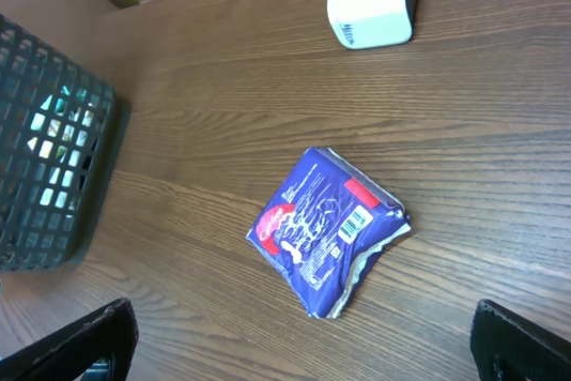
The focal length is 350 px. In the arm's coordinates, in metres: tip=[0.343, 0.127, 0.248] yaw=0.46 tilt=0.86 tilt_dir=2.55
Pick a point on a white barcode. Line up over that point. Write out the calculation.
White barcode: pixel (360, 217)
Where the gripper would land: (444, 302)
Gap right in the image ≈ -0.055 m
Gap up in the image ≈ 0.073 m
Image right, in the arm's axes = (cos(yaw), sin(yaw)) = (cos(0.46), sin(0.46)) = (0.896, 0.444)
Image up, in the arm's axes = (-sin(yaw), cos(yaw)) = (-0.444, 0.896)
Move = gap right × image right + gap up × image up = -0.055 × (0.896, 0.444) + 0.073 × (-0.444, 0.896) = (-0.082, 0.041) m
Target = tip + move = (0.343, 0.127) + (-0.082, 0.041) = (0.261, 0.168) m
Length of the move = √((-0.082)² + 0.041²) = 0.092 m
Lined up before the move (within 0.02 m)? 0.092 ≥ 0.02, so no
